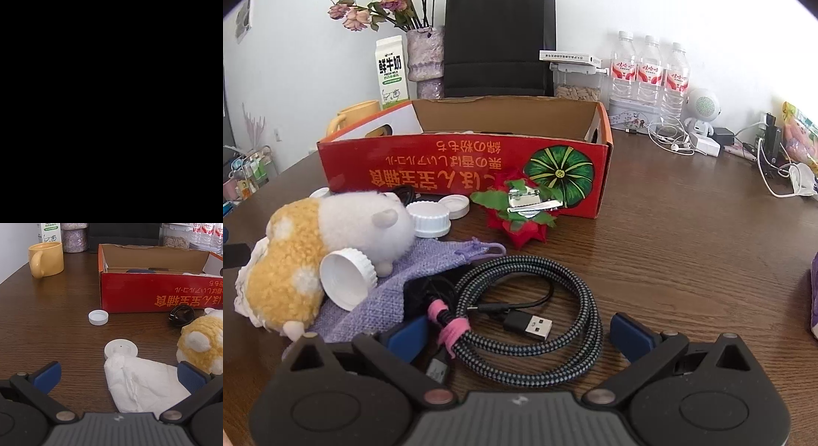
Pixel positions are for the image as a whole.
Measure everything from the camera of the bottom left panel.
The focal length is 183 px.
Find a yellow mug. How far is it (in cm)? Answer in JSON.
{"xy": [46, 262], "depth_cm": 41.4}
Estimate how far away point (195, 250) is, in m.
0.465
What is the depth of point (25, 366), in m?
0.198
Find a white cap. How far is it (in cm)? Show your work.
Pixel: (98, 317)
Edges: (88, 317), (108, 317)
Span in pixels = 108 - 88 = 20 px
Physical span ≈ 3.0 cm
Depth = focal length × physical span / span in pixels = 183 × 3.0 / 20 = 27.4 cm
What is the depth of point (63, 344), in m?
0.236
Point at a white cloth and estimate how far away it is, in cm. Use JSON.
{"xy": [142, 381], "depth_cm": 16.8}
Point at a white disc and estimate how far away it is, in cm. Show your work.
Pixel: (120, 350)
Edges: (104, 350), (136, 346)
Span in pixels = √((136 - 104)² + (350 - 346)²) = 32 px
Physical span ≈ 4.0 cm
Depth = focal length × physical span / span in pixels = 183 × 4.0 / 32 = 22.9 cm
